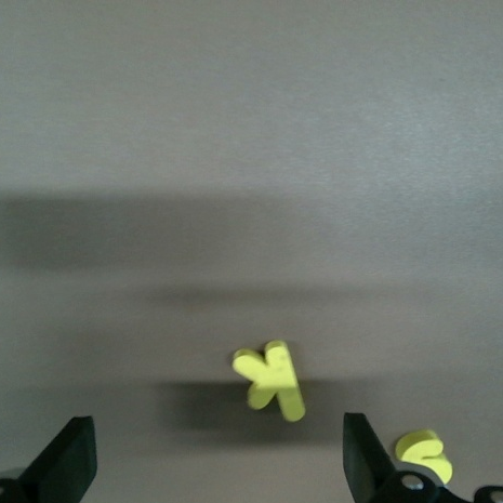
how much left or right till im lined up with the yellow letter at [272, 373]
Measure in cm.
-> 2.0 cm right
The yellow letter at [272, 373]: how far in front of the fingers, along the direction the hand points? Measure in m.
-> 0.008 m
